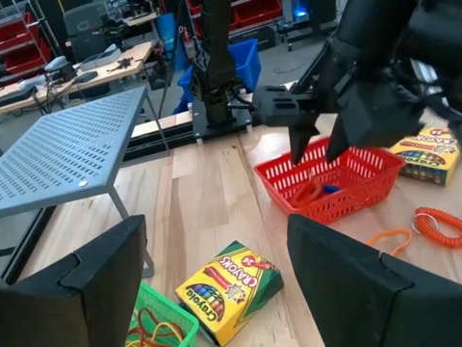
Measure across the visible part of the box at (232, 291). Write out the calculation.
True size ≈ 7.4 cm
Endpoints: (208, 263), (253, 314)
Apparent size = √((253 - 208)² + (314 - 263)²) = 68 px
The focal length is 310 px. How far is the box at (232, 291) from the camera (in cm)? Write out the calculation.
Depth = focal length · true size / apparent size = 310 · 7.4 / 68 = 33.7 cm
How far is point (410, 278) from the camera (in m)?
0.062
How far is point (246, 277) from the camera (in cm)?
33.8
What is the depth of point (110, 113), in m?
0.519
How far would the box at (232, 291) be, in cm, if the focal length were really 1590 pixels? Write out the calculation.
Depth = focal length · true size / apparent size = 1590 · 7.4 / 68 = 173.0 cm
